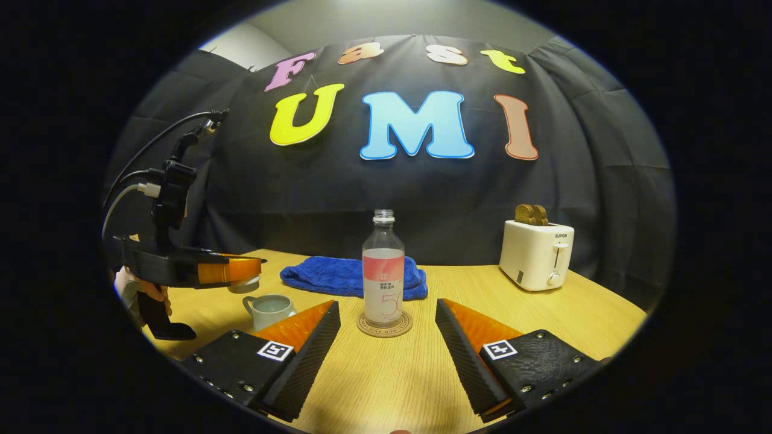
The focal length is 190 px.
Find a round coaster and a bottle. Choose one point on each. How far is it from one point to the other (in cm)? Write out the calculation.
Round coaster: pixel (395, 330), depth ~ 23.5 cm
Bottle: pixel (382, 248), depth ~ 23.0 cm
Offset across the image ~ 14.0 cm
Depth offset = 23.5 - 23.0 = 0.5 cm
Distance = sqrt(offset across the image**2 + depth offset**2) = sqrt(14.0**2 + 0.5**2) = 14.0 cm
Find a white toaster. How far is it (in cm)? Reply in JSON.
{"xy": [534, 260], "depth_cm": 28.7}
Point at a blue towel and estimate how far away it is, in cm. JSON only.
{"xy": [322, 275], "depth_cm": 39.8}
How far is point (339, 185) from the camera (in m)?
0.588
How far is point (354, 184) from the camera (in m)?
0.578
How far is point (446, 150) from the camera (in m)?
0.520
